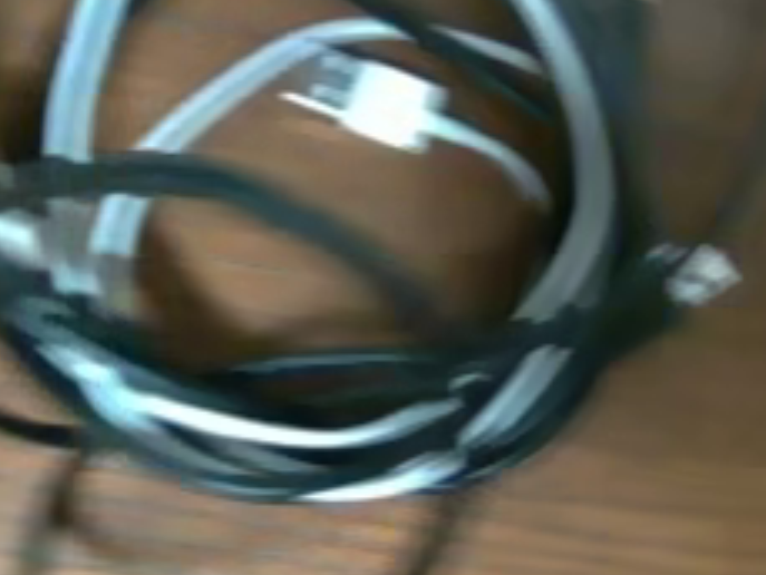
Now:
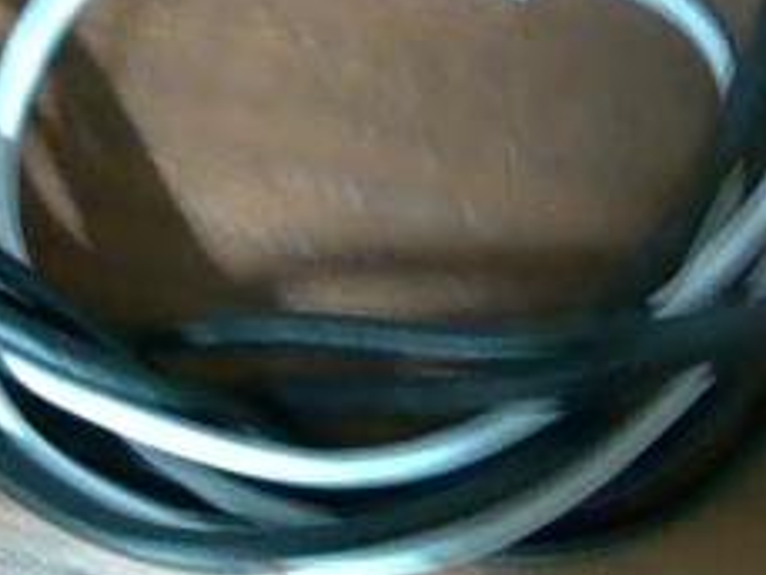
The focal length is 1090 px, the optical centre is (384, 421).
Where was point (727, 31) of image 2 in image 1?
[528, 167]
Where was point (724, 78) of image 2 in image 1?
[530, 194]
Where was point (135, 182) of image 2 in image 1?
[177, 282]
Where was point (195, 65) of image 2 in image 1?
[209, 207]
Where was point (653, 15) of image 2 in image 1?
[485, 160]
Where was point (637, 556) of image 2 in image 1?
[514, 481]
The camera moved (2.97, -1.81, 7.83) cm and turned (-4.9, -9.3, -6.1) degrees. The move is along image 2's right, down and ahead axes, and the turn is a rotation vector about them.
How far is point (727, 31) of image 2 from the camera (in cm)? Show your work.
In image 1: (528, 167)
Lens distortion: small
Corrected for the turn = (528, 167) rotated by (4.9, 9.3, 6.1) degrees = (753, 82)
Parallax in y = 82 - 31 = 51 px
Pixels from centre = 82 - 421 = -339 px
Depth = (focal length * move down - pixels from centre * move ahead) / parallax = (1090 * (-1.81) - (-339) * 7.83) / 51 = (-1972.9 - (-2654.37)) / 51 = 681.47 / 51 = 13.4 cm
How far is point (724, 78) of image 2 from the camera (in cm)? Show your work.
In image 1: (530, 194)
Lens distortion: small
Corrected for the turn = (530, 194) rotated by (4.9, 9.3, 6.1) degrees = (751, 112)
Parallax in y = 112 - 78 = 34 px
Pixels from centre = 112 - 421 = -309 px
Depth = (focal length * move down - pixels from centre * move ahead) / parallax = (1090 * (-1.81) - (-309) * 7.83) / 34 = (-1972.9 - (-2419.47)) / 34 = 446.57 / 34 = 13.1 cm
